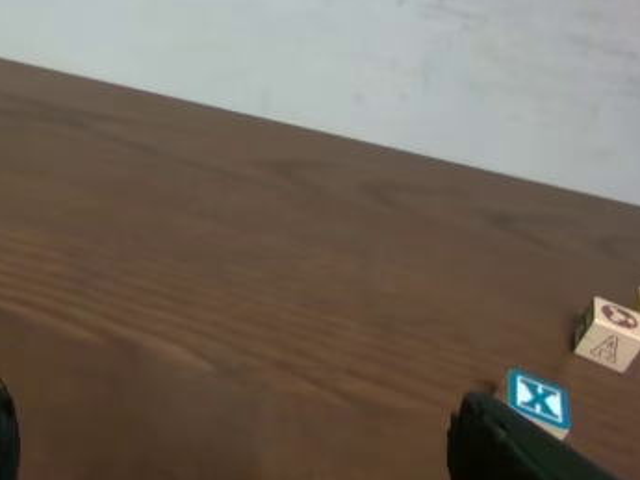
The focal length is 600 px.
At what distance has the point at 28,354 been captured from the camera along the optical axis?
296 millimetres

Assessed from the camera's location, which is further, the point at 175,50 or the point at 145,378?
the point at 175,50

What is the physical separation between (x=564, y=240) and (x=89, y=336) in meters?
0.405

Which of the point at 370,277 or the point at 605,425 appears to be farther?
the point at 370,277

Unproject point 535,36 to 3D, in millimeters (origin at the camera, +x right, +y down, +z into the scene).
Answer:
(189, -183, 558)

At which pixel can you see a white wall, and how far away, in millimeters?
(383, 2), 546 millimeters

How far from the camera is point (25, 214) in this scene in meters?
0.389

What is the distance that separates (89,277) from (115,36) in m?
0.318

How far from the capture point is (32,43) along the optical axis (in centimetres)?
57.6

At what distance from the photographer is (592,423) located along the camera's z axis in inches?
14.44

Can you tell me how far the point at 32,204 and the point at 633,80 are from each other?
0.526 metres

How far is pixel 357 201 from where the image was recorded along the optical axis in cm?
51.4

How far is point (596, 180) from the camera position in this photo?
629 millimetres

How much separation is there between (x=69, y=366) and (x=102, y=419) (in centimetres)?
3.8

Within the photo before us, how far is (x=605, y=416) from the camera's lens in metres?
0.375

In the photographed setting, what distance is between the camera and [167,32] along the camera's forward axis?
1.857 feet

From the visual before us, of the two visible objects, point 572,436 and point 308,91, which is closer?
point 572,436

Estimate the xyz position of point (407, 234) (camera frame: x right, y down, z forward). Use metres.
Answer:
(0.066, -0.005, 0.488)
